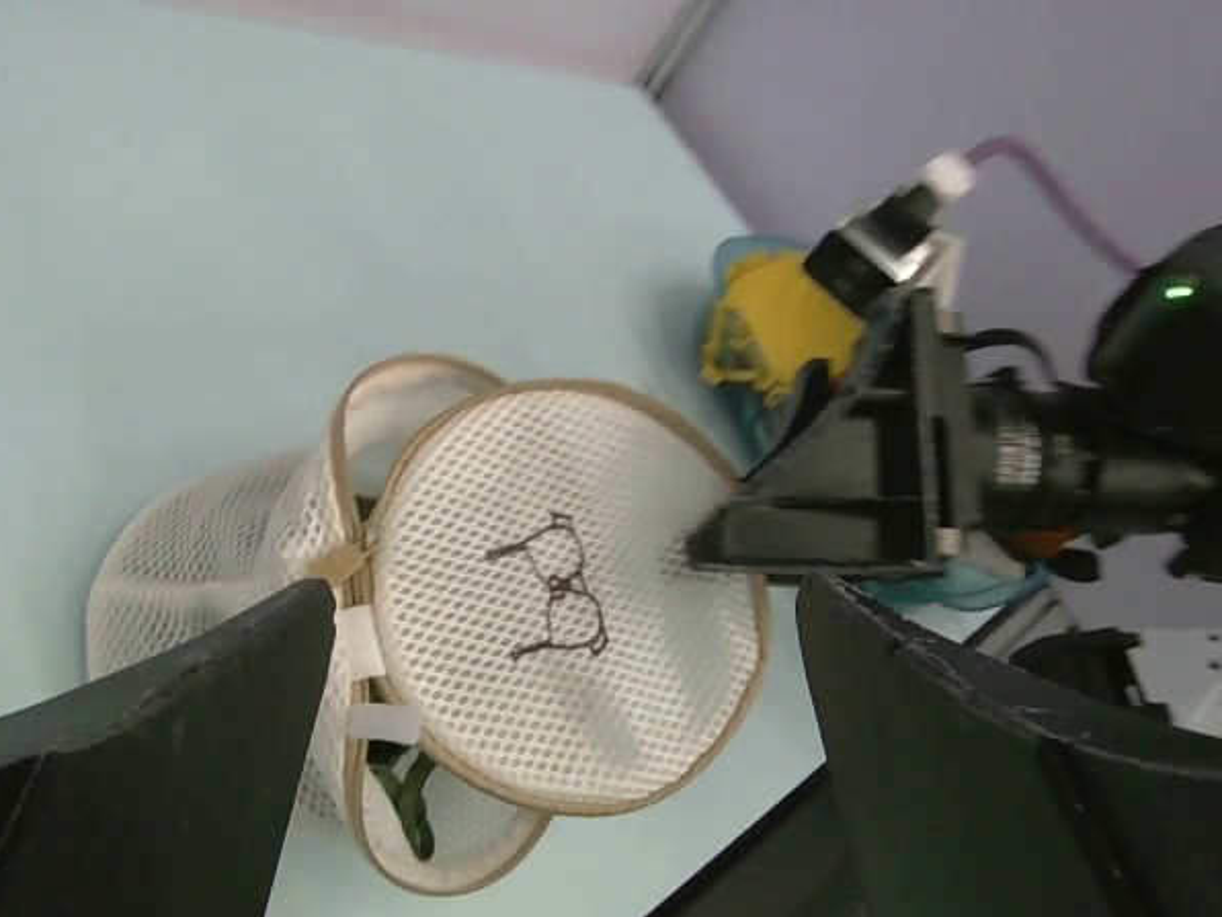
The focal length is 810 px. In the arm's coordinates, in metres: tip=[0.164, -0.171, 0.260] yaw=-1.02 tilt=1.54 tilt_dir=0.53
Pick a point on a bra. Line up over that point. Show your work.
Bra: pixel (402, 796)
Going straight down, the gripper lands at: (348, 774)
Error right in the picture ≈ 0.028 m
Error up in the picture ≈ 0.005 m (as if seen from straight overhead; perspective puts the point's pixel below the landing spot)
Picture right, in the arm's axes = (cos(yaw), sin(yaw)) = (cos(-1.02), sin(-1.02)) = (0.523, -0.852)
Picture up, in the arm's axes = (-sin(yaw), cos(yaw)) = (0.852, 0.523)
Move = error right * picture right + error up * picture up = 0.028 * (0.523, -0.852) + 0.005 * (0.852, 0.523) = (0.019, -0.021) m
Goal = tip + move = (0.164, -0.171) + (0.019, -0.021) = (0.183, -0.192) m
Distance to move = sqrt(0.019^2 + (-0.021)^2) = 0.028 m
Already lined up (within 0.02 m)? 0.028 >= 0.02, so no
